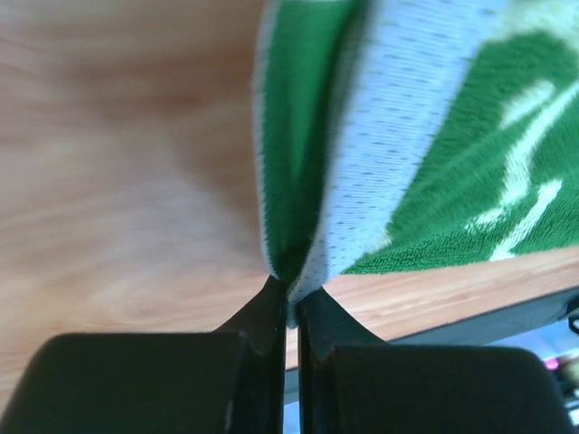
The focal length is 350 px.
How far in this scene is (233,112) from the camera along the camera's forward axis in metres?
0.09

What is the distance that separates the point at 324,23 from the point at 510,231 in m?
0.11

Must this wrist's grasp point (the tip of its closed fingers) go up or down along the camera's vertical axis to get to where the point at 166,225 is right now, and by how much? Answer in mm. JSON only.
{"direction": "up", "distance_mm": 19}

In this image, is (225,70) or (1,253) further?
(1,253)

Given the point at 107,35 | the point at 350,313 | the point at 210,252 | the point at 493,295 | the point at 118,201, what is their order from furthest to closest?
1. the point at 493,295
2. the point at 350,313
3. the point at 210,252
4. the point at 118,201
5. the point at 107,35

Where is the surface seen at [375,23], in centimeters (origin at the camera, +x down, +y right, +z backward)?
(-3.9, 1.6, -6.9)

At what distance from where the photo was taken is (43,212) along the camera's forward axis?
0.307 ft

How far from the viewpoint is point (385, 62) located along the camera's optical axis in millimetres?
76

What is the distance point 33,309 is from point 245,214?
0.09 m

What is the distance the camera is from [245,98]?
82 millimetres

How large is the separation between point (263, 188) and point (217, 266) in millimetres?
49

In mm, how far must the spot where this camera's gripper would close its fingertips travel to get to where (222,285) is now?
31

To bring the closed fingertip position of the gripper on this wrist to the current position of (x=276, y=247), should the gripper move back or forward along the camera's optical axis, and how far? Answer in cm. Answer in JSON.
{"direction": "back", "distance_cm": 3.2}

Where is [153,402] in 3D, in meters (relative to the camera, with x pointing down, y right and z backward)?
(0.016, -0.012, -0.030)

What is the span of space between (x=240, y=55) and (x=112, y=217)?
0.198ft

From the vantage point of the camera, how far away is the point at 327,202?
0.10 meters

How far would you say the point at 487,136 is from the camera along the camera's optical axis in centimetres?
10.4

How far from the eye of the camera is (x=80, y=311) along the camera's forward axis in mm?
138

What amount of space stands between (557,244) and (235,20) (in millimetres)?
160

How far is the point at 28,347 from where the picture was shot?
0.15 m

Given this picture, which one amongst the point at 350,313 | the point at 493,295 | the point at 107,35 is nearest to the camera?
the point at 107,35

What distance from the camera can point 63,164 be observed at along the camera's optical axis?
84 millimetres

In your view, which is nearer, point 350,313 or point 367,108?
point 367,108

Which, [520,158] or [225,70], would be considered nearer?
[225,70]

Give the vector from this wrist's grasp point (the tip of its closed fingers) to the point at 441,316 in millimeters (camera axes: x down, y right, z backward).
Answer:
(59, 120, -136)

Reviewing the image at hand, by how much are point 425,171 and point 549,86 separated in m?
0.04

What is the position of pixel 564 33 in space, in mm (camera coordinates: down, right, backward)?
(-44, 63, -83)
